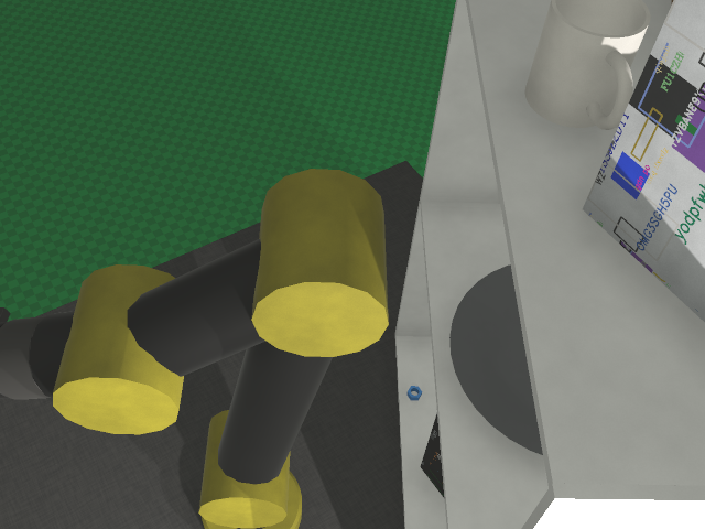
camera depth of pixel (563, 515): 419 mm
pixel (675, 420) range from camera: 432 mm
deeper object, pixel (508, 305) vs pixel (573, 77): pixel (508, 305)
